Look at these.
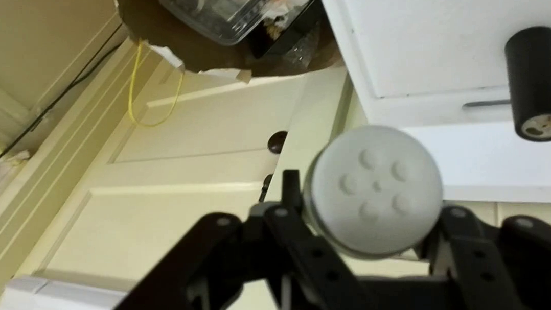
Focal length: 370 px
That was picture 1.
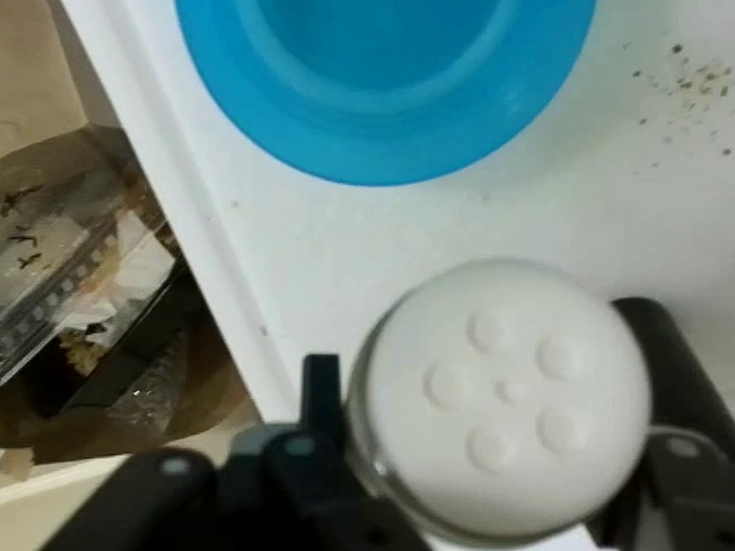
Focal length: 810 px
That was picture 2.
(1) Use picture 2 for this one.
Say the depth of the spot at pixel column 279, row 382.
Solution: Its depth is about 0.367 m.
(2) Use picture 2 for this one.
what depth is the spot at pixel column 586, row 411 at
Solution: Depth: 0.113 m.
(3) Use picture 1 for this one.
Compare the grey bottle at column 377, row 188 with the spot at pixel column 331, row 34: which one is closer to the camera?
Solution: Pretty sure it's the grey bottle at column 377, row 188.
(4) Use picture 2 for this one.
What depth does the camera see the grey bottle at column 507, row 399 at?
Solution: Its depth is about 0.112 m.
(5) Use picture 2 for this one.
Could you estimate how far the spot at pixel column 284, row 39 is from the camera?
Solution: It's roughly 0.282 m from the lens.
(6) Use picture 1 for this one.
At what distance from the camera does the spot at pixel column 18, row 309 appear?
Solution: Somewhere near 0.882 m.
